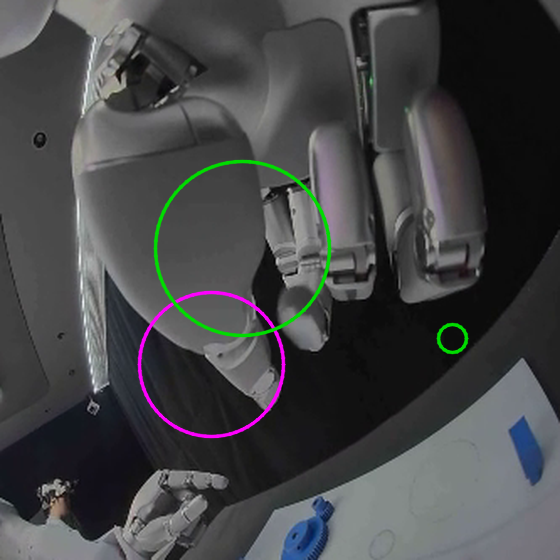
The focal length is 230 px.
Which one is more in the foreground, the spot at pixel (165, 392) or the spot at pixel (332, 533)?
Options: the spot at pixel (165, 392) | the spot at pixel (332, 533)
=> the spot at pixel (332, 533)
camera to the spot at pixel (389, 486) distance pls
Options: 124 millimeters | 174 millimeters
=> 174 millimeters
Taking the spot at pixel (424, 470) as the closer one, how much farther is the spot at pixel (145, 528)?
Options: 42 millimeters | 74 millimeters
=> 42 millimeters
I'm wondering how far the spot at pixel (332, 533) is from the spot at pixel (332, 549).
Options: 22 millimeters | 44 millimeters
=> 22 millimeters
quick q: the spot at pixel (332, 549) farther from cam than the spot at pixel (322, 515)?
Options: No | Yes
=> No
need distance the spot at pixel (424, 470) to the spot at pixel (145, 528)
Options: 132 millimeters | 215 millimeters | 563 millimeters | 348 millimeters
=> 348 millimeters
